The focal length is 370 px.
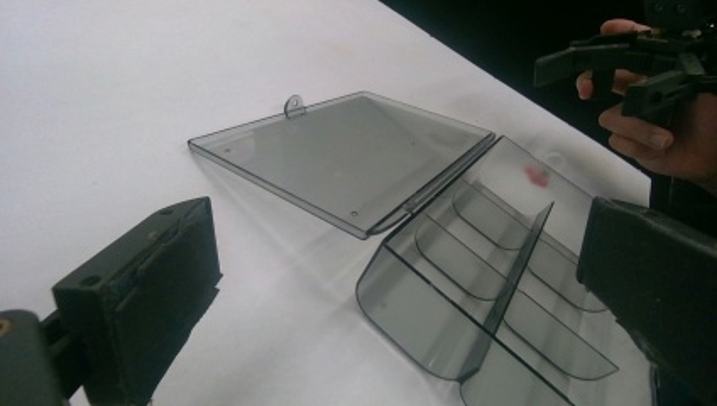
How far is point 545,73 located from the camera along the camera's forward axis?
0.342 metres

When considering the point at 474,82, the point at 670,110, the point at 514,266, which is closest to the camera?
the point at 514,266

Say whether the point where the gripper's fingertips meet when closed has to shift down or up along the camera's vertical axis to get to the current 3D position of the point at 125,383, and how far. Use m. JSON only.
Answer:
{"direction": "down", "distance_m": 0.027}

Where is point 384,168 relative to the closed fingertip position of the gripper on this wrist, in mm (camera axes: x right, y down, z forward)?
(10, -28, 162)

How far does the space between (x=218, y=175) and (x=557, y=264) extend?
235mm

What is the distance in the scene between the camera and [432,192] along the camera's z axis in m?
0.193

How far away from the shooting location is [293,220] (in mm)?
204

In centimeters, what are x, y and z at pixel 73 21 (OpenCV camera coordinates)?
(-20.5, -13.1, 26.2)

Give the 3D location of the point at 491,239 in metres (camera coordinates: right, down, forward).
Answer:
(0.092, 0.025, 0.256)

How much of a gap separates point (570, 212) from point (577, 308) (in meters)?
0.076

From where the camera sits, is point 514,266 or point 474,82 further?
point 474,82

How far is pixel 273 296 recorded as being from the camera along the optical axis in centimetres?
16.7

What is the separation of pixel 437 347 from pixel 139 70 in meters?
0.259

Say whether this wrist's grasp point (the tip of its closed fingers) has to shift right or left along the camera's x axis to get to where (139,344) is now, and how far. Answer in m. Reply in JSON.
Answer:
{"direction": "left", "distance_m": 0.047}

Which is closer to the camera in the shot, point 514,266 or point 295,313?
point 295,313

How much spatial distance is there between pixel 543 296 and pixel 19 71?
0.341 metres

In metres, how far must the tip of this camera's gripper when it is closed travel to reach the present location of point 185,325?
0.063

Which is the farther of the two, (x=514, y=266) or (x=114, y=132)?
(x=514, y=266)

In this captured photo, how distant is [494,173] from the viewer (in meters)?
0.297

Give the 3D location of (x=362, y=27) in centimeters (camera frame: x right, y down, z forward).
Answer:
(0.5, -23.3, 48.6)

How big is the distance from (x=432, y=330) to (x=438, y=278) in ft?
0.119

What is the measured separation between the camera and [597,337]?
224 millimetres

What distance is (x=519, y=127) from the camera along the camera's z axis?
440 mm

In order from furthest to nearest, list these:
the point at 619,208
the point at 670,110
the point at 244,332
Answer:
the point at 670,110
the point at 244,332
the point at 619,208

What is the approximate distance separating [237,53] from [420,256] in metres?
0.237

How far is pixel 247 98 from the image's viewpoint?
27.4 cm

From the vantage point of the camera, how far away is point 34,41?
9.12 inches
